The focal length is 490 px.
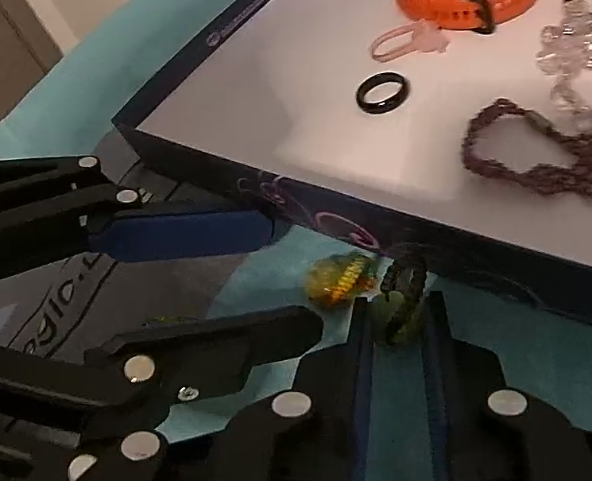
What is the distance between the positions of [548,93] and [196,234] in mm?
133

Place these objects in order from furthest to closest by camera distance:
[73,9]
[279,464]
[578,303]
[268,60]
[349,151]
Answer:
[73,9]
[268,60]
[349,151]
[578,303]
[279,464]

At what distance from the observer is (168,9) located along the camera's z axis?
399 millimetres

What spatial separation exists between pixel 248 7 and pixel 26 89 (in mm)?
1284

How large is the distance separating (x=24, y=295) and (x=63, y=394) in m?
0.170

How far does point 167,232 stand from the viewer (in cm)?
15.1

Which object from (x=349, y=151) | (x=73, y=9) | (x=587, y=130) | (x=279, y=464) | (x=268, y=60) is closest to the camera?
(x=279, y=464)

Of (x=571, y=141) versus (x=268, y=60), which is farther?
(x=268, y=60)

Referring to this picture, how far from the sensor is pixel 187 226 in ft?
0.501

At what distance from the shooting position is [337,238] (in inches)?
6.21

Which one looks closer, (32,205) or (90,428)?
(90,428)

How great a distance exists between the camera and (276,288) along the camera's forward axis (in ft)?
0.534

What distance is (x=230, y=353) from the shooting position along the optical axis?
11.6cm

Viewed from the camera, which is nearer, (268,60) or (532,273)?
(532,273)

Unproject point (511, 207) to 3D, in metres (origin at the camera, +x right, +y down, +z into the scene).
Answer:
(0.064, -0.009, 0.136)

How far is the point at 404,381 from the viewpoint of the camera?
0.125 meters

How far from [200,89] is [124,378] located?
18.1 cm

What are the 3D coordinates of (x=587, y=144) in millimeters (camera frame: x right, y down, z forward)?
(92, -30, 132)

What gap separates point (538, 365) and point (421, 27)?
15.4 cm

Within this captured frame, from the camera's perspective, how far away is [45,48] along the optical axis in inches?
48.26

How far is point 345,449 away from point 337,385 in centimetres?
1.5

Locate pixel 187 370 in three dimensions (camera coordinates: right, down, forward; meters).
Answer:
(-0.026, 0.031, 0.111)

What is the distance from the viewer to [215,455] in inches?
2.86
